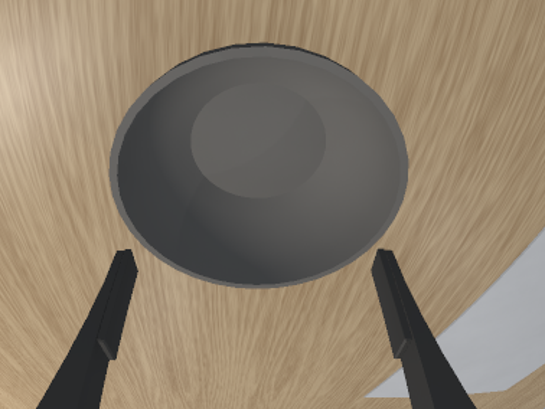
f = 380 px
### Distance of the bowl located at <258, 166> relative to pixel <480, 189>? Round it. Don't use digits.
Twelve centimetres.

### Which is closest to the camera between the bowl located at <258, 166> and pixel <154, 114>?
Pixel <154, 114>.

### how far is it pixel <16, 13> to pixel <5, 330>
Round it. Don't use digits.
Twenty-eight centimetres.

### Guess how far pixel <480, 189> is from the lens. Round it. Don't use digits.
Eighteen centimetres.

